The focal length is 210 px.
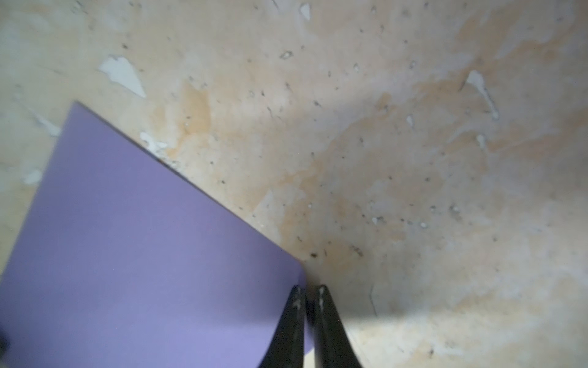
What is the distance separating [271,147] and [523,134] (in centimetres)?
10.3

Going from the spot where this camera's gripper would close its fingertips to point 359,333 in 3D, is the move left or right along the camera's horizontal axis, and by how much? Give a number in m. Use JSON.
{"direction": "right", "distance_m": 0.027}

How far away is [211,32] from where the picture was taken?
0.082 metres

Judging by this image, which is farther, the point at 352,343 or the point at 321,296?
the point at 321,296

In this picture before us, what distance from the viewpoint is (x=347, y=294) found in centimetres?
9.9

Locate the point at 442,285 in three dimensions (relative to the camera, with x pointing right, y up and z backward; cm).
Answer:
(6.5, -4.6, -9.5)

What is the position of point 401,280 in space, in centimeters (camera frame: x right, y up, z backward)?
(4.6, -4.4, -9.6)

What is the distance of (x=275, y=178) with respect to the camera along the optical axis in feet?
0.297

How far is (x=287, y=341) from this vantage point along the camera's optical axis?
6.5 cm

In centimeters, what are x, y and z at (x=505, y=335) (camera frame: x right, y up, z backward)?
(9.7, -7.0, -9.8)

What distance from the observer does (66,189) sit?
0.306 feet

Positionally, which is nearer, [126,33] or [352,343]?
[352,343]

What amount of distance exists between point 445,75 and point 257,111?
76 mm

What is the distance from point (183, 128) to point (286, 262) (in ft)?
0.235

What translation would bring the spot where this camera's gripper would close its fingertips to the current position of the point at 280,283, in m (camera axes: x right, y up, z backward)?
(-0.011, 0.004, -0.003)

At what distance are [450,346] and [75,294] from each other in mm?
185

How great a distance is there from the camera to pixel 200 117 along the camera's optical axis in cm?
8.7

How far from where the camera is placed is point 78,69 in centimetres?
8.6

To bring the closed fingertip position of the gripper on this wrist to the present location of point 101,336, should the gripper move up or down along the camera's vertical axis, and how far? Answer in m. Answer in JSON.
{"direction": "down", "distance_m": 0.024}

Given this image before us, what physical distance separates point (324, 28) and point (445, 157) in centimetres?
6.9

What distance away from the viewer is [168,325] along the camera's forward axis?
10.3 centimetres

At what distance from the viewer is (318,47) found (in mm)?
81

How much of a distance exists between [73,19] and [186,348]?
0.145m

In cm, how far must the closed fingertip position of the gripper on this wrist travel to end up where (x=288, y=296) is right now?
1.0
